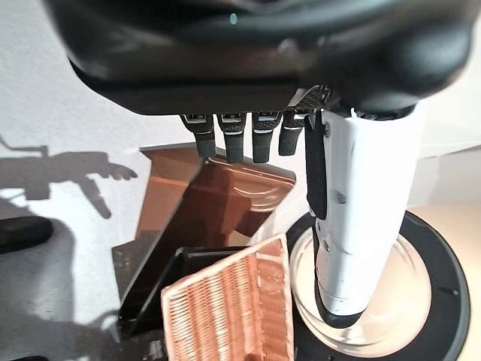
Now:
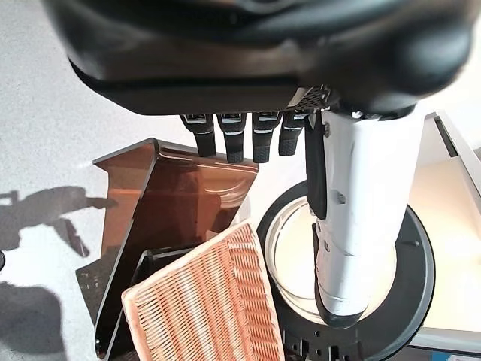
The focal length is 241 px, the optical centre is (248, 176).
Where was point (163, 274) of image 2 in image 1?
[197, 278]
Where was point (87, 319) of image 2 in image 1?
[115, 294]
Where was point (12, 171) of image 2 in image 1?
[70, 148]
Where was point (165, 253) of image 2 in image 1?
[199, 253]
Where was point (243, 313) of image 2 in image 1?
[260, 322]
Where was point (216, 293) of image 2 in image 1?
[239, 299]
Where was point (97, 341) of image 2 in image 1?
[121, 316]
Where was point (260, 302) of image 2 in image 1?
[279, 316]
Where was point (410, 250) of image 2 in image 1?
[447, 298]
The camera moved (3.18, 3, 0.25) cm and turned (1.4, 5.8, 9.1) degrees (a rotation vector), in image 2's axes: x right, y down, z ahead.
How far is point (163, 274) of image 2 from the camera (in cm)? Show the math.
In image 1: (197, 278)
Lens distortion: small
Corrected for the turn = (197, 278) rotated by (-1.4, -5.8, -9.1) degrees = (188, 297)
Disparity in x = 188 - 163 = 25 px
Pixels from centre = 188 - 248 = -60 px
Depth = (focal length * move right - pixels from centre * move ahead) / disparity = (241 * 3.18 - (-60) * 0.25) / 25 = (766.38 - (-15)) / 25 = 781.38 / 25 = 31.3 cm
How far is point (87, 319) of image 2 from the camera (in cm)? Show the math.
In image 1: (115, 294)
Lens distortion: small
Corrected for the turn = (115, 294) rotated by (-1.4, -5.8, -9.1) degrees = (102, 332)
Disparity in x = 102 - 87 = 15 px
Pixels from centre = 102 - 248 = -146 px
Depth = (focal length * move right - pixels from centre * move ahead) / disparity = (241 * 3.18 - (-146) * 0.25) / 15 = (766.38 - (-36.5)) / 15 = 802.88 / 15 = 53.5 cm
